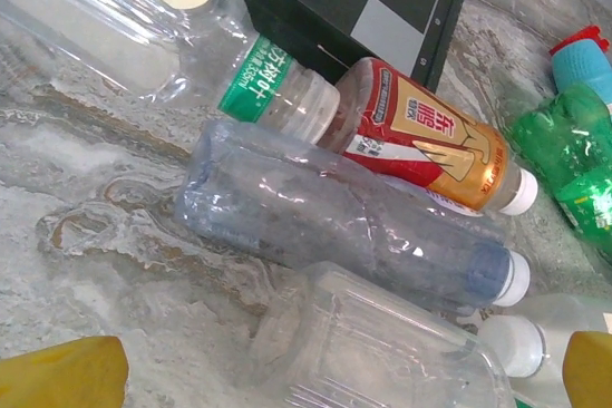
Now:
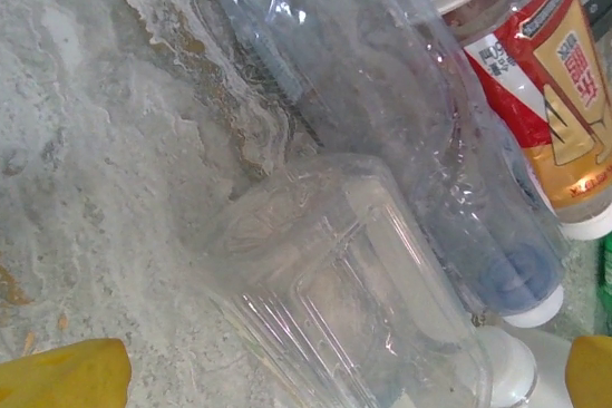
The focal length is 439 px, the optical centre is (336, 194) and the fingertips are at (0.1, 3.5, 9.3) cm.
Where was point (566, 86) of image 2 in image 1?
[427, 133]
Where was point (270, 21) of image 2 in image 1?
[213, 219]
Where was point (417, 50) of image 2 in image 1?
[310, 181]
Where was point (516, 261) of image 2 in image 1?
[466, 265]
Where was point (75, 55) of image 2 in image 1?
[104, 306]
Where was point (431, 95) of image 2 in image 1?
[337, 201]
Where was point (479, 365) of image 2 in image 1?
[483, 355]
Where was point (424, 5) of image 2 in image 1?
[297, 150]
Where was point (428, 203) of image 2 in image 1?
[382, 266]
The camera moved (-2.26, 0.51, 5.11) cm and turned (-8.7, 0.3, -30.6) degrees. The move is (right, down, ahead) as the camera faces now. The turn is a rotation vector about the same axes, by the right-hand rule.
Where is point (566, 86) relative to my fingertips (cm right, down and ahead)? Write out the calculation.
Same point in image 1: (427, 133)
Lens distortion: small
With the camera's turn undone = (427, 133) rotated by (8.7, -0.3, 30.6) degrees = (463, 123)
Shift in x = 463 - 566 = -103 px
Pixels from centre = 463 - 336 = 127 px
Depth = (focal length * move right - pixels from centre * move ahead) / shift = (439 * (-2.26) - 127 * 5.11) / (-103) = (-992.14 - 648.97) / (-103) = -1641.11 / (-103) = 15.9 cm
Right of the camera = (x - centre x) * depth / focal length = (566 - 336) * 15.9 / 439 = 8.3 cm
Down from the camera = (y - centre y) * depth / focal length = (86 - 194) * 15.9 / 439 = -3.9 cm
Offset = (right, down, depth) - fingertips = (8.3, -3.9, 15.9) - (0.1, 3.5, 9.3) = (8.2, -7.4, 6.6) cm
If I closed now, would that point be between the fingertips? no
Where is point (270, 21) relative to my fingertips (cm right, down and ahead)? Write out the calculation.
Same point in image 1: (213, 219)
Lens distortion: small
With the camera's turn undone = (213, 219) rotated by (8.7, -0.3, 30.6) degrees = (231, 87)
Shift in y = 87 - 21 = 66 px
Pixels from centre = 87 - 194 = -107 px
Depth = (focal length * move down - pixels from centre * move ahead) / shift = (439 * 0.51 - (-107) * 5.11) / 66 = (223.89 - (-546.77)) / 66 = 770.66 / 66 = 11.7 cm
Right of the camera = (x - centre x) * depth / focal length = (270 - 336) * 11.7 / 439 = -1.8 cm
Down from the camera = (y - centre y) * depth / focal length = (21 - 194) * 11.7 / 439 = -4.6 cm
Offset = (right, down, depth) - fingertips = (-1.8, -4.6, 11.7) - (0.1, 3.5, 9.3) = (-1.9, -8.1, 2.4) cm
If I closed now, would that point be between the fingertips? no
